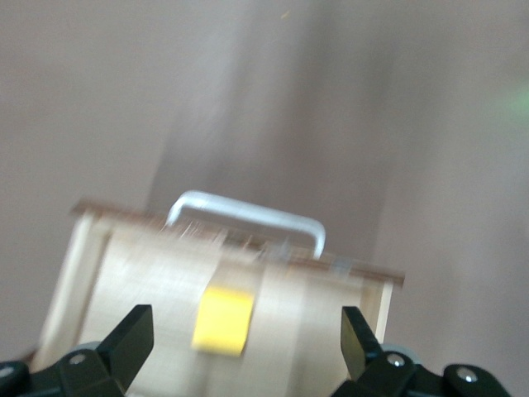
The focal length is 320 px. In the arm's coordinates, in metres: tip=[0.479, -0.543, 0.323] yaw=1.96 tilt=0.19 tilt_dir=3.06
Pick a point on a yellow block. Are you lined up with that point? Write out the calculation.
Yellow block: pixel (225, 310)
Going straight down, the gripper lands at: (243, 272)
Error right in the picture ≈ -0.019 m
Error up in the picture ≈ -0.035 m
Picture right, in the arm's axes = (cos(yaw), sin(yaw)) = (cos(1.96), sin(1.96)) = (-0.379, 0.925)
Picture up, in the arm's axes = (-sin(yaw), cos(yaw)) = (-0.925, -0.379)
Move = error right × picture right + error up × picture up = -0.019 × (-0.379, 0.925) + (-0.035) × (-0.925, -0.379) = (0.040, -0.004) m
New position = tip + move = (0.479, -0.543) + (0.040, -0.004) = (0.519, -0.547) m
Length of the move = √(0.040² + (-0.004)²) = 0.040 m
Lined up (within 0.02 m)? 0.040 ≥ 0.02, so no
